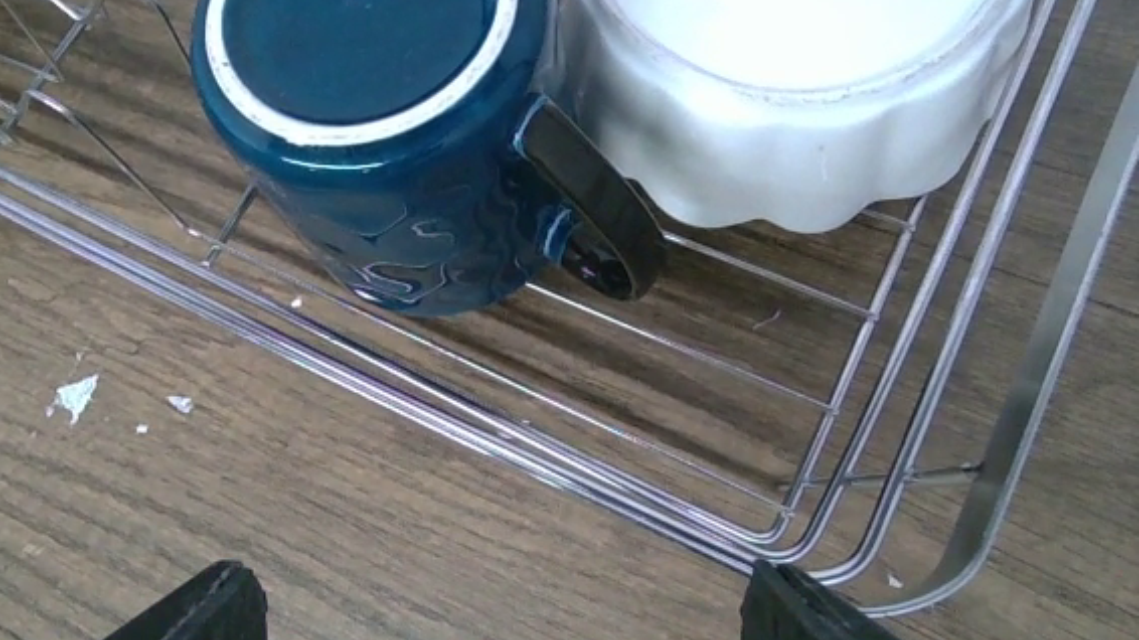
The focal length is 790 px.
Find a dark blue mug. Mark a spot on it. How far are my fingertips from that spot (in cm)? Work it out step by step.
Where the fingertips would meet: at (504, 611), depth ≈ 9.5 cm
Dark blue mug: at (379, 67), depth ≈ 16.6 cm
Forward = object depth - fingertip depth = 16.6 - 9.5 = 7.1 cm
Right of the fingertips ≈ -2.5 cm
Down from the fingertips ≈ -9.0 cm
Total distance = sqrt(forward^2 + right^2 + down^2) = sqrt(7.1^2 + (-2.5)^2 + (-9.0)^2) = 11.7 cm
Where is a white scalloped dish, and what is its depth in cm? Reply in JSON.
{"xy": [807, 17], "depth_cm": 19.5}
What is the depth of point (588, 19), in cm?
21.4
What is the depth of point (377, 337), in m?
0.269
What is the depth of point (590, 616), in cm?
23.1
